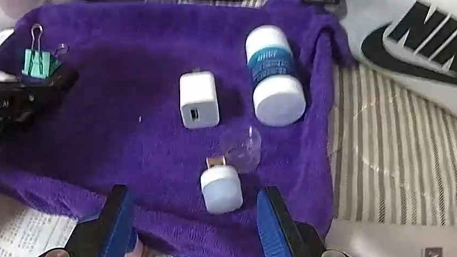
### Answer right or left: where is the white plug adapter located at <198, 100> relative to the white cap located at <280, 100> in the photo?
left

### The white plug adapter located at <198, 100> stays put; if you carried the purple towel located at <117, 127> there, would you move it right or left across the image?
right

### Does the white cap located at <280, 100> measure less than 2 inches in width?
yep

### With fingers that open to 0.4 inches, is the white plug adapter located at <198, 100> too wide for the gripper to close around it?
yep

